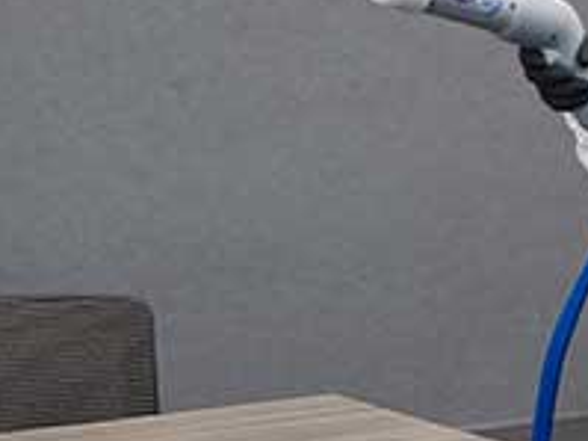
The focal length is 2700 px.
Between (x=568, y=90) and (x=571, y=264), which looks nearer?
(x=568, y=90)

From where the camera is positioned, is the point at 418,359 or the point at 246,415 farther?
the point at 418,359

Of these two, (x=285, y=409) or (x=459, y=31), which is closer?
(x=285, y=409)

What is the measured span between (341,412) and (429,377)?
10.1ft

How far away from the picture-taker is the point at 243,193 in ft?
20.6

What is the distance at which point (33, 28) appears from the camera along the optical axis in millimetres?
6035

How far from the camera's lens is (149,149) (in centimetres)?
616

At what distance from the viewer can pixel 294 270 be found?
6.35 metres

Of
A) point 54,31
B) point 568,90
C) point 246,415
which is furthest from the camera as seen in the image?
point 54,31

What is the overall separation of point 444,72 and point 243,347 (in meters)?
0.82

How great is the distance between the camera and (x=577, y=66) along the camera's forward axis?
8.91ft

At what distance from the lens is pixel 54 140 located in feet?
19.9

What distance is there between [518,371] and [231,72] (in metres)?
1.05

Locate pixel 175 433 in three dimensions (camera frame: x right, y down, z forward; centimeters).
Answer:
(-14, 26, 332)

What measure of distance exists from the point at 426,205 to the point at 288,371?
1.72 feet

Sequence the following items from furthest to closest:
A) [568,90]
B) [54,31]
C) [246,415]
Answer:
[54,31], [246,415], [568,90]

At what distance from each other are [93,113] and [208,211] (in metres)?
0.36

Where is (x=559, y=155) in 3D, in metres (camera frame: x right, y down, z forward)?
(0.65, -0.16, 6.57)

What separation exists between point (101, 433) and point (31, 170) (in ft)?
9.04

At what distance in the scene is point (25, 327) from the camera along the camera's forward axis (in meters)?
3.61

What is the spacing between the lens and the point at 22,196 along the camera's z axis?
6.06m

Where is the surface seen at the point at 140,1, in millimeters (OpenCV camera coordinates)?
(-347, -495, 6135)

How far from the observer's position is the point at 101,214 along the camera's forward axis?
6128 mm
